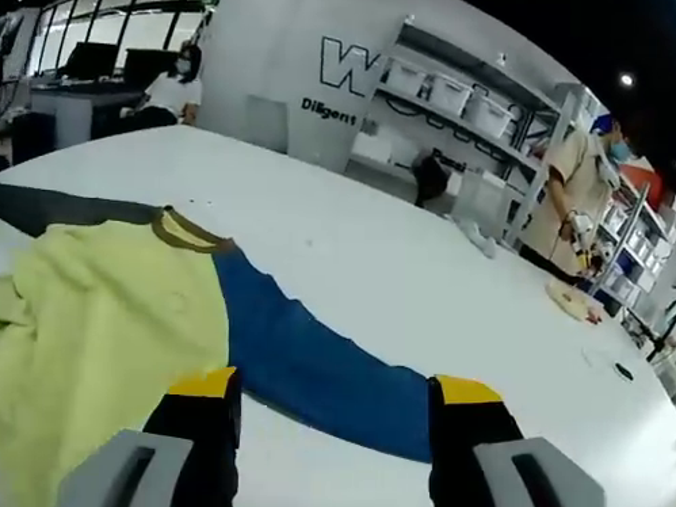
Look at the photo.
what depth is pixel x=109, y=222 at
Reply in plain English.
The depth is 30.8cm.
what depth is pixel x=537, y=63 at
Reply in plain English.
Maybe 184.7cm.
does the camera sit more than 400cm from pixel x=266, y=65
nope
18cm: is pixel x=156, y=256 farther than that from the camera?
yep
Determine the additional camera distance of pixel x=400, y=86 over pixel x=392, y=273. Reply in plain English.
The gap is 123.6cm.
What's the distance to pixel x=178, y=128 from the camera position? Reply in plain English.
The camera is 89.0cm from pixel x=178, y=128.
